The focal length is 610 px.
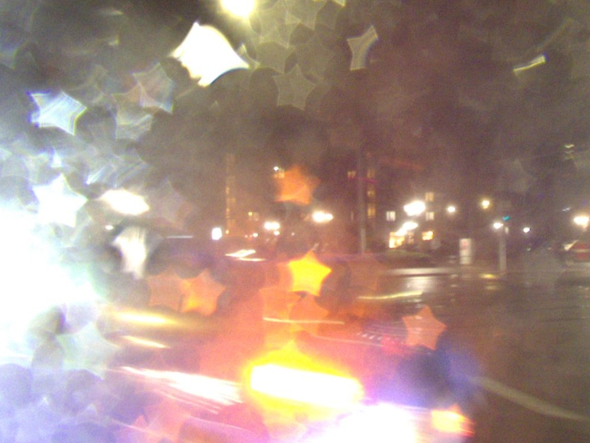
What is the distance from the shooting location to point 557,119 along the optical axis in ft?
179

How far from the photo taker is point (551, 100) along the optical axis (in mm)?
59295

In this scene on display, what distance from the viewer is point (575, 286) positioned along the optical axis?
1978 cm

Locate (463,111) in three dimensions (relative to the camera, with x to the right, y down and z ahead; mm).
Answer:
(18390, -11570, 64919)

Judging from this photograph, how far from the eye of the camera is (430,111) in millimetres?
74568

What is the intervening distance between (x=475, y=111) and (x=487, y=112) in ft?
7.25

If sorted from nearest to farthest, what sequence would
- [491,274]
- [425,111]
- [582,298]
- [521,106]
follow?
1. [582,298]
2. [491,274]
3. [521,106]
4. [425,111]

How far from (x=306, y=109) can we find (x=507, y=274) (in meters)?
42.7

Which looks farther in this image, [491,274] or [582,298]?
[491,274]

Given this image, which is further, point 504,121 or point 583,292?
point 504,121

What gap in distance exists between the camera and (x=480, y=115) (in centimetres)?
6763

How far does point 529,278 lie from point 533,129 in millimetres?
41154

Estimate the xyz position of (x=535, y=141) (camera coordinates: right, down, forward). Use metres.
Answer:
(24.64, -7.95, 60.65)

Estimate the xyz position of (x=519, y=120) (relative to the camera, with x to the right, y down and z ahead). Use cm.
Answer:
(2576, -1113, 6769)

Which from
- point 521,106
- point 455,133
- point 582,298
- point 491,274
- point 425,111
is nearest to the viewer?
point 582,298

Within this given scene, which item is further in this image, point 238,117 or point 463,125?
point 463,125

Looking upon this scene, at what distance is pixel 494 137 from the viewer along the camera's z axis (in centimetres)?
6263

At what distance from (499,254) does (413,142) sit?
95.2ft

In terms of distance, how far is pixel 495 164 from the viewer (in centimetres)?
6715

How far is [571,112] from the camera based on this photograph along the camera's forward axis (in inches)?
2222

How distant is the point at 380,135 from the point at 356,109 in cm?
3448

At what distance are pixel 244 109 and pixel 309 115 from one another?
3531 centimetres

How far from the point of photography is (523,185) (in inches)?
2536
